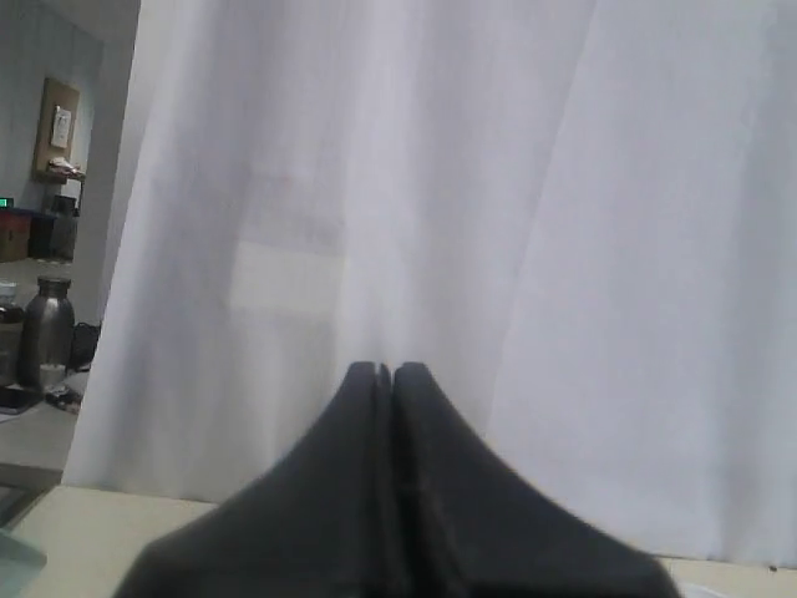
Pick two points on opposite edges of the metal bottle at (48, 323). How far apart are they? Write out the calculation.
True span ≈ 17.5 cm
Opposite edges: (39, 388), (56, 277)
Apparent span = √((56 − 39)² + (388 − 277)²) = 112 px
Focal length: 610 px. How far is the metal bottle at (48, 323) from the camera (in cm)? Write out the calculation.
Depth = focal length × true span / apparent span = 610 × 17.5 / 112 = 95.3 cm
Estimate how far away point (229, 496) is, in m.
0.669
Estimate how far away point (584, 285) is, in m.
0.704
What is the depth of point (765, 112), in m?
0.712
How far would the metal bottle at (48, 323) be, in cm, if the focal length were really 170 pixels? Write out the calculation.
Depth = focal length × true span / apparent span = 170 × 17.5 / 112 = 26.6 cm
